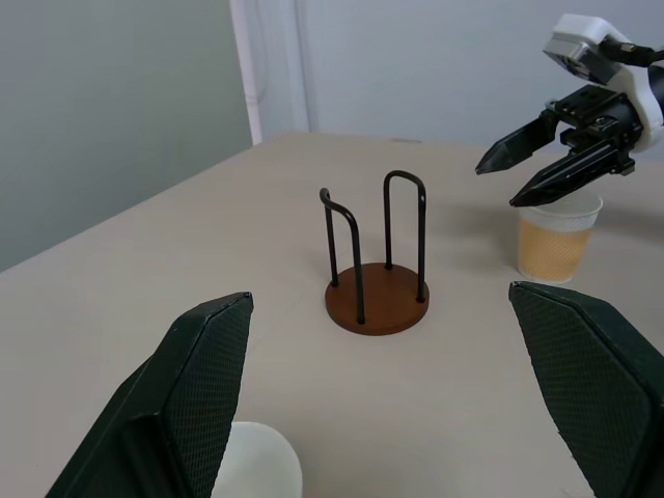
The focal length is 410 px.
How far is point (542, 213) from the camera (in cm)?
35.8
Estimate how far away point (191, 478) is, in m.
0.066
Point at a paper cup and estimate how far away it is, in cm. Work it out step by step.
Location: (554, 230)
Endpoints: (520, 220), (586, 245)
Size in the image = sqrt((586 - 520)^2 + (245 - 220)^2) = 71 px
Physical size: about 6.4 cm
Distance from the camera = focal length * physical size / size in the image = 410 * 6.4 / 71 = 37.0 cm
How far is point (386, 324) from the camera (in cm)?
36.0
